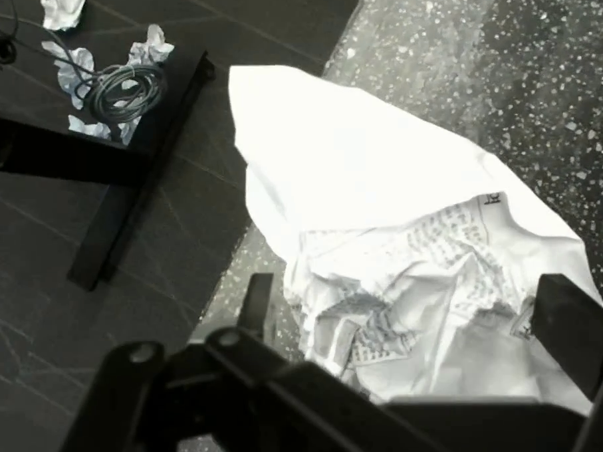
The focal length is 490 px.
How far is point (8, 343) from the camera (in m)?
1.248
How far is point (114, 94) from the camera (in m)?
1.043
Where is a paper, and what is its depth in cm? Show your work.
Location: (62, 4)
Opposite edges: (43, 8), (81, 11)
Apparent span = sqrt((81 - 43)^2 + (11 - 8)^2) = 38 px
Real span ≈ 9.3 cm
Depth = focal length * real span / apparent span = 490 * 9.3 / 38 = 119.9 cm
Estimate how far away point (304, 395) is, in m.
0.085
